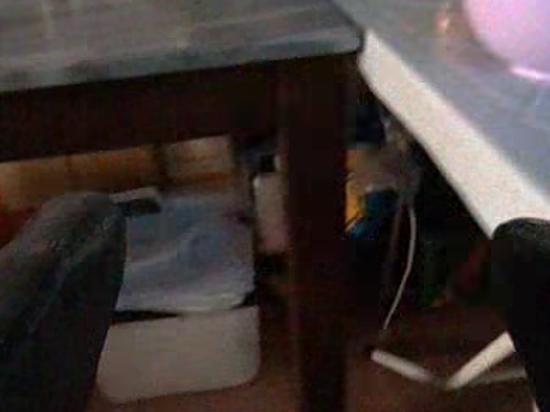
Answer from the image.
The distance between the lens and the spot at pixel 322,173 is 57.8 cm.
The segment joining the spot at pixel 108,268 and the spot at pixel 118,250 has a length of 0.6 cm.
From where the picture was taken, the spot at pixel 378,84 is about 45.4 cm away.
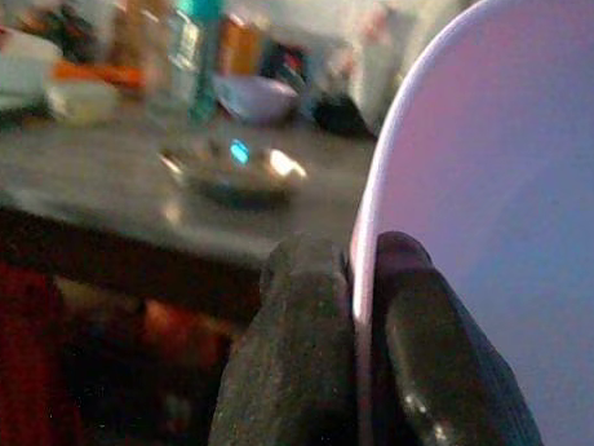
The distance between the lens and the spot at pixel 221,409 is 6.1 cm.
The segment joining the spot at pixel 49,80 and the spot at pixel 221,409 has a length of 72.5 cm.
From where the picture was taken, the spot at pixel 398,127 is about 8.4 cm away.
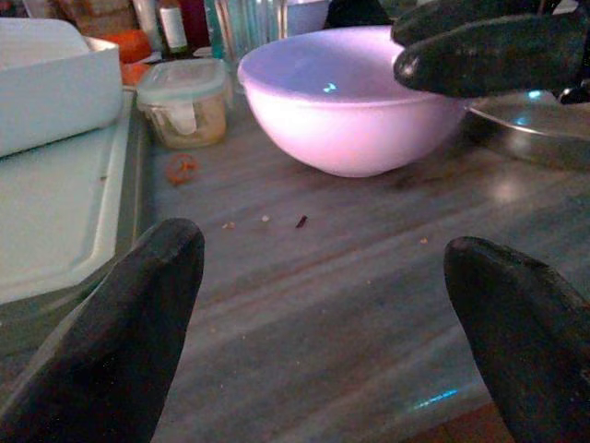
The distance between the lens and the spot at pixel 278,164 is 25.8 cm.
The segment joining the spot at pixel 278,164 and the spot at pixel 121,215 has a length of 11.3 cm.
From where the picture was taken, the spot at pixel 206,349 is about 14.2 cm away.
